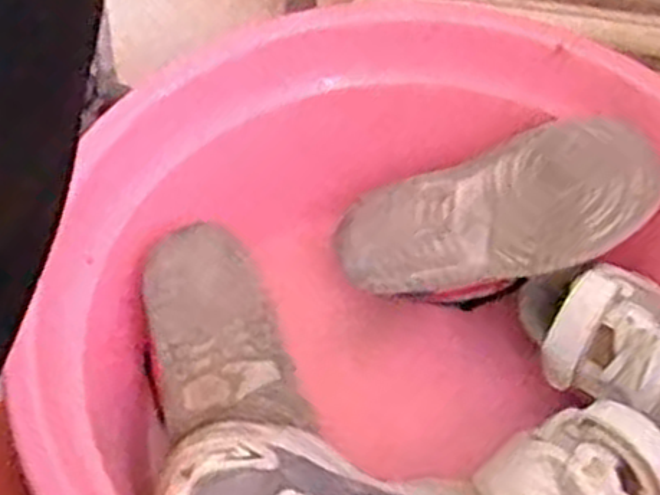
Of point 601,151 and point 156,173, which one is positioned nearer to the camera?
point 601,151

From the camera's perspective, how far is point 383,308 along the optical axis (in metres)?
0.66

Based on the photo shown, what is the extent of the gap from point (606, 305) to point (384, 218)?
0.458 feet

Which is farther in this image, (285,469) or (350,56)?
(350,56)

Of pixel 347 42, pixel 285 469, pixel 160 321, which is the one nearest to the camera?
pixel 285 469

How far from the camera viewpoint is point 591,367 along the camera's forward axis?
527 mm

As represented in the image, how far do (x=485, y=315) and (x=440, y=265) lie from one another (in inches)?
2.84

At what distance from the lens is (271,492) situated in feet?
1.58

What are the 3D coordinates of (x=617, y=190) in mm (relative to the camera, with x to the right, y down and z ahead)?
(147, -29, 550)

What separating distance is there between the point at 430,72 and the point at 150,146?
0.531ft

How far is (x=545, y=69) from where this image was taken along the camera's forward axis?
0.58m

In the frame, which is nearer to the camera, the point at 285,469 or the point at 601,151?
the point at 285,469

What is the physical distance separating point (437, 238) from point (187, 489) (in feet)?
0.64

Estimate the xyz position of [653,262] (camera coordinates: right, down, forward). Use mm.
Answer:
(167, 8, 556)

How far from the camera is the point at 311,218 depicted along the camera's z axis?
69.5cm

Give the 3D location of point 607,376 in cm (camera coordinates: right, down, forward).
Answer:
(13.3, 6.2, 51.6)

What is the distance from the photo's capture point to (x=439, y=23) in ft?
1.95

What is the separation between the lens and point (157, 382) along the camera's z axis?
0.58 meters

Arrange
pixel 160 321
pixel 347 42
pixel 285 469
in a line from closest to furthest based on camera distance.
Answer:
pixel 285 469, pixel 160 321, pixel 347 42

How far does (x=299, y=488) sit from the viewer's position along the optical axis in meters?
0.49

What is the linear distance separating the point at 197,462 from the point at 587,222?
9.03 inches

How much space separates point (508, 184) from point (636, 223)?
0.07 meters

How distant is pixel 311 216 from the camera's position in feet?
2.28
